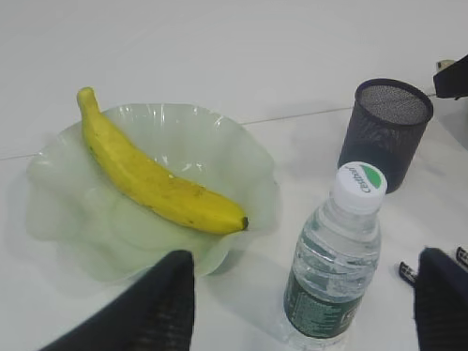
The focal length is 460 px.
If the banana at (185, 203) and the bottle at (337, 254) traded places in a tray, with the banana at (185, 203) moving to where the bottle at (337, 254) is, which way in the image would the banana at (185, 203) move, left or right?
right
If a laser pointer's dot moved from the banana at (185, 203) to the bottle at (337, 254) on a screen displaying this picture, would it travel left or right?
right
